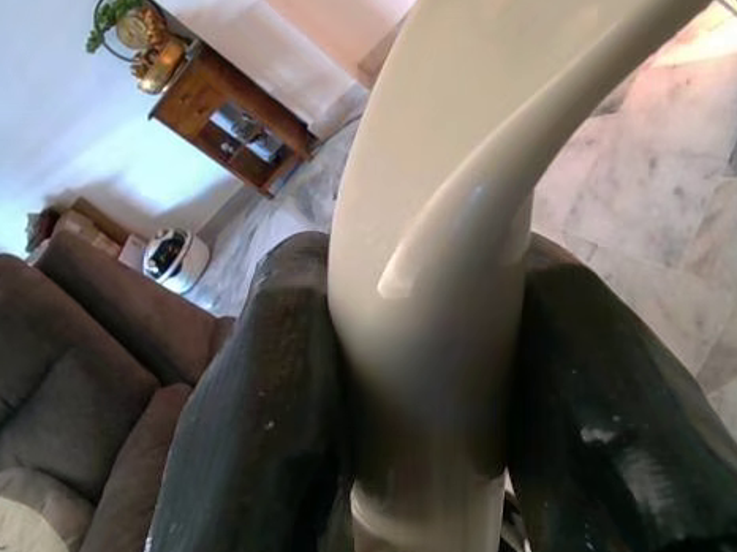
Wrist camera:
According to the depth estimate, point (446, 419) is 0.071 m from the camera.
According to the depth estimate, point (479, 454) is 0.077 m from the camera.
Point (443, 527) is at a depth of 0.087 m.
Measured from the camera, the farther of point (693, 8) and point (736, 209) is point (736, 209).
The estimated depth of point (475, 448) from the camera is 0.076 m.
